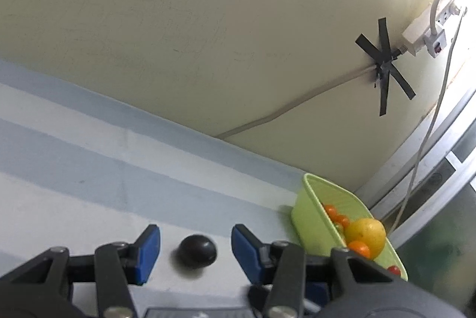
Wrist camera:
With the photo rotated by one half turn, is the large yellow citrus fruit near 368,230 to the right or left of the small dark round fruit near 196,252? left
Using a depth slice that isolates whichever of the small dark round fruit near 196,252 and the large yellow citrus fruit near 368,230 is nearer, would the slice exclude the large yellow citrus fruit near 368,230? yes
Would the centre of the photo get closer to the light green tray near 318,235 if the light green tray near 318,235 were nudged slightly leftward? yes
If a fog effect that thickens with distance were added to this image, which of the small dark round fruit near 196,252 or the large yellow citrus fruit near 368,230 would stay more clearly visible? the small dark round fruit
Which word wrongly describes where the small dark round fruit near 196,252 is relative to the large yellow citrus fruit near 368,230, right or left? right
